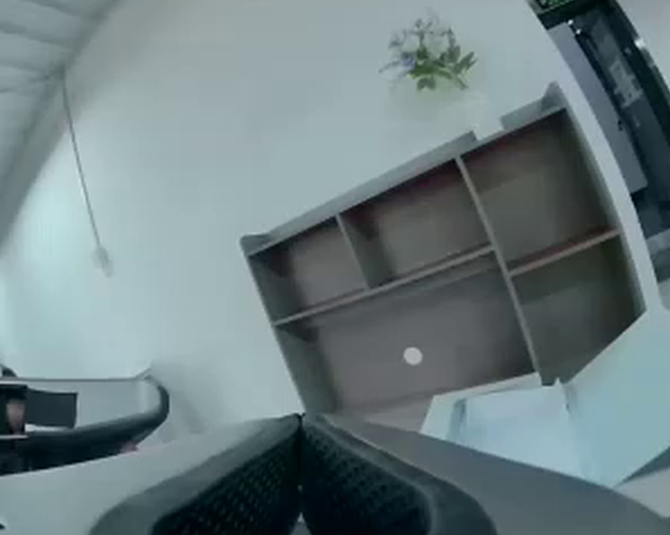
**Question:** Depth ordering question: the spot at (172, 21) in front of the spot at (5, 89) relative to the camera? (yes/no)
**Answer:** yes

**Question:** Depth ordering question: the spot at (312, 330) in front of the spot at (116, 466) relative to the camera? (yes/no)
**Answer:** no

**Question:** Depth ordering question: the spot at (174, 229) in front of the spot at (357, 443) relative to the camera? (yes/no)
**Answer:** no

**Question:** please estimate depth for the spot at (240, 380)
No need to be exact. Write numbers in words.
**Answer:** one thousand two hundred seventeen millimetres

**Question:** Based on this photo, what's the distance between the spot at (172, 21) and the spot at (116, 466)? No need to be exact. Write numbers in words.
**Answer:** one thousand six hundred eighteen millimetres

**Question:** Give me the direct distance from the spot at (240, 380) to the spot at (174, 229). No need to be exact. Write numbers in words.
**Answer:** six hundred forty millimetres

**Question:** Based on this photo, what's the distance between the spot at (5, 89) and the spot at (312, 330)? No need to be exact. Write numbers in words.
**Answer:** two thousand three hundred forty-five millimetres

